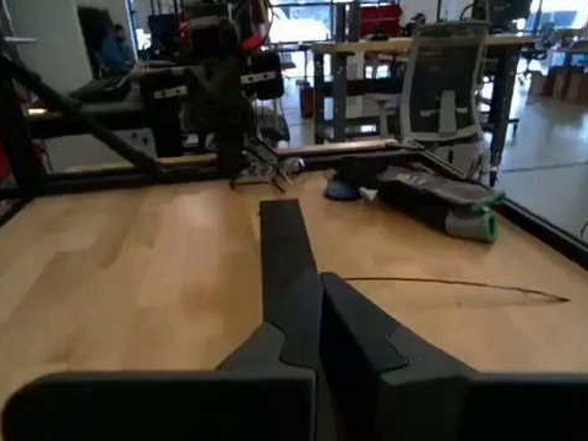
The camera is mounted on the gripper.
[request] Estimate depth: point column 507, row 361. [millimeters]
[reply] It's 329 millimeters away.
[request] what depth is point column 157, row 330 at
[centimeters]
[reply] Close to 37.2 centimeters.
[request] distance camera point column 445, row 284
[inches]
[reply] Approximately 17.2 inches.
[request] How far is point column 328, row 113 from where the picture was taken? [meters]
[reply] It's about 3.481 meters away.
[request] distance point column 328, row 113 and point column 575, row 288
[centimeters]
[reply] ~321.7 centimeters
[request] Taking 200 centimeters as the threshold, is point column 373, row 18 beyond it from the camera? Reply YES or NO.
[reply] YES
